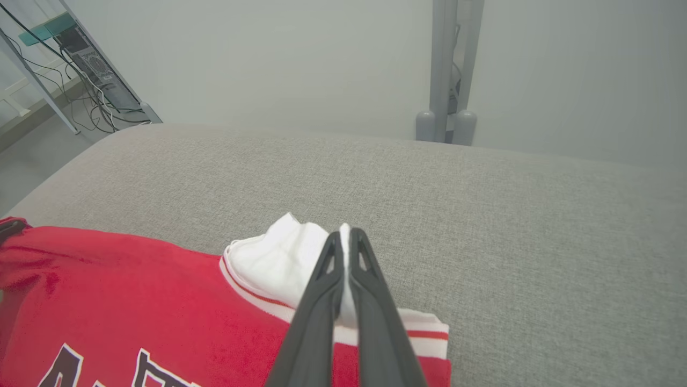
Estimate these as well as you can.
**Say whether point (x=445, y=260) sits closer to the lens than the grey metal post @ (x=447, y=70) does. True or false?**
True.

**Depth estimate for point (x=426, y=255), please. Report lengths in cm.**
19.5 cm.

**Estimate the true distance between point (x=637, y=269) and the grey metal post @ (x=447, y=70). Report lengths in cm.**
39.8 cm.

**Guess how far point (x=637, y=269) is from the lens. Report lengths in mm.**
168 mm.

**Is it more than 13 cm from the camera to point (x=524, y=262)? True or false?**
True.

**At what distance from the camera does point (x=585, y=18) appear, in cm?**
33.7 cm.

